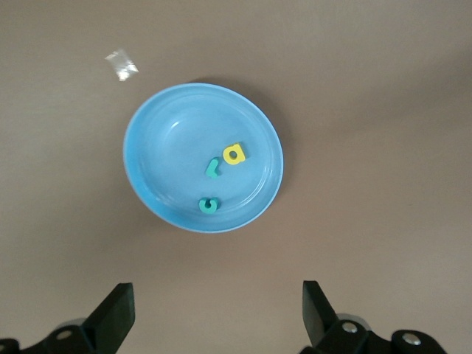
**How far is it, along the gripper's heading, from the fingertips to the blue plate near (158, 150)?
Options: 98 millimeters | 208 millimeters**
208 millimeters

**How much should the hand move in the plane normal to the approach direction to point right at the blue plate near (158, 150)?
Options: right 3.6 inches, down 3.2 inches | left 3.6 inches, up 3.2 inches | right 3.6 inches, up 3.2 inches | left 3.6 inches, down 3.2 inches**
left 3.6 inches, up 3.2 inches

